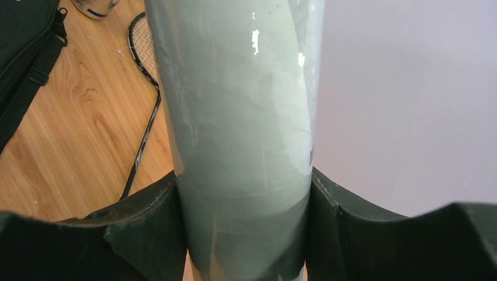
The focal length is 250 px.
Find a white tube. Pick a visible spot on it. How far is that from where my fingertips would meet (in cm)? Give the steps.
Where the fingertips would meet: pixel (235, 169), depth ≈ 14.9 cm
White tube: pixel (237, 46), depth ≈ 6.5 cm
Forward = object depth - fingertip depth = 6.5 - 14.9 = -8.4 cm
Right of the fingertips ≈ 0.4 cm
Down from the fingertips ≈ -4.2 cm
Straight-line distance = √(forward² + right² + down²) = √((-8.4)² + 0.4² + (-4.2)²) = 9.4 cm
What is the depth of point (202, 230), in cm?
9.3
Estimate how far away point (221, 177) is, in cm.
7.9
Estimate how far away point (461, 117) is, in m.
0.469
